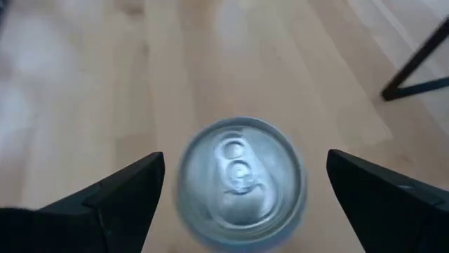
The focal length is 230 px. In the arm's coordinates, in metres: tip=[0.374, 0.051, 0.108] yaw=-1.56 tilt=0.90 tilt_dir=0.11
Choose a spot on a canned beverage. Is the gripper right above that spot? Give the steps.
Canned beverage: at (242, 183)
Spot straight below the gripper: (246, 165)
Gap right in the image ≈ -0.001 m
Gap up in the image ≈ -0.011 m
Image right, in the arm's axes = (cos(yaw), sin(yaw)) = (cos(-1.56), sin(-1.56)) = (0.011, -1.000)
Image up, in the arm's axes = (-sin(yaw), cos(yaw)) = (1.000, 0.011)
Move = gap right × image right + gap up × image up = -0.001 × (0.011, -1.000) + (-0.011) × (1.000, 0.011) = (-0.011, 0.001) m
Target = tip + move = (0.374, 0.051) + (-0.011, 0.001) = (0.363, 0.052) m
Distance to move = √((-0.011)² + 0.001²) = 0.011 m
Lined up (within 0.02 m)? 0.011 < 0.02, so yes
